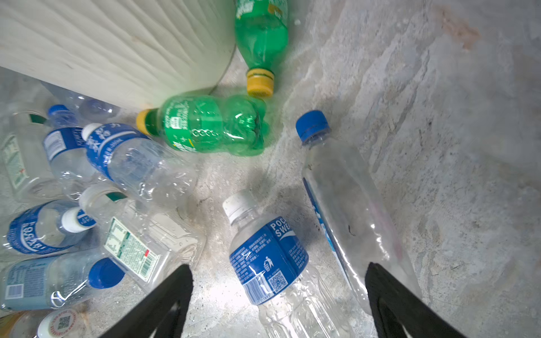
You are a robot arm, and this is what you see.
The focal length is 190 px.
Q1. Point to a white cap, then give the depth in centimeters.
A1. (59, 323), 23.8 cm

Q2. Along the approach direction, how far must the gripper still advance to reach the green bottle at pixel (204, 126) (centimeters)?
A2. 12.6 cm

